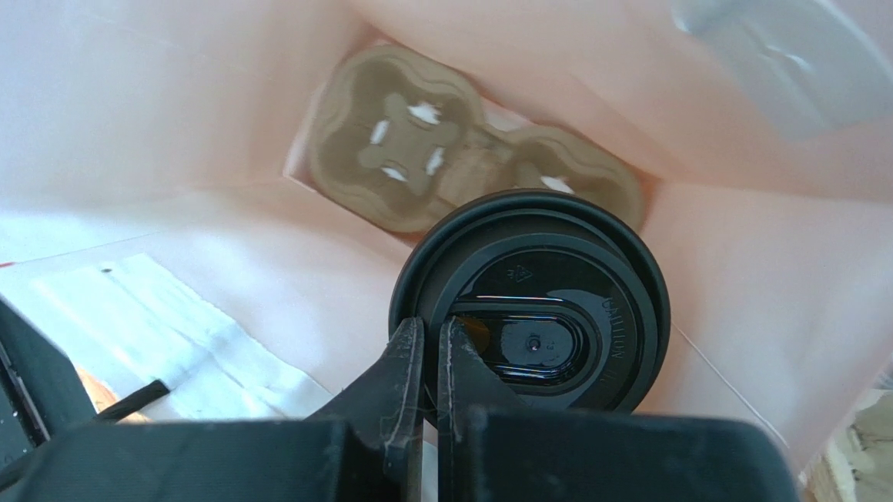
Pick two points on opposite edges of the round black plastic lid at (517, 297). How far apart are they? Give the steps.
True size: about 8.3 cm
Edges: (393, 293), (668, 304)
Size in pixels = sqrt((668 - 393)^2 + (304 - 293)^2) = 275 px
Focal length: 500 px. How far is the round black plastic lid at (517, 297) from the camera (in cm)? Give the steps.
Distance = focal length * true size / size in pixels = 500 * 8.3 / 275 = 15.1 cm
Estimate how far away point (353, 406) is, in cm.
8.3
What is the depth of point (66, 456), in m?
0.033
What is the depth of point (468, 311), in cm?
14.6
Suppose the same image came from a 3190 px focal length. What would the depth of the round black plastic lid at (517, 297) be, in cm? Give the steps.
Distance = focal length * true size / size in pixels = 3190 * 8.3 / 275 = 96.3 cm
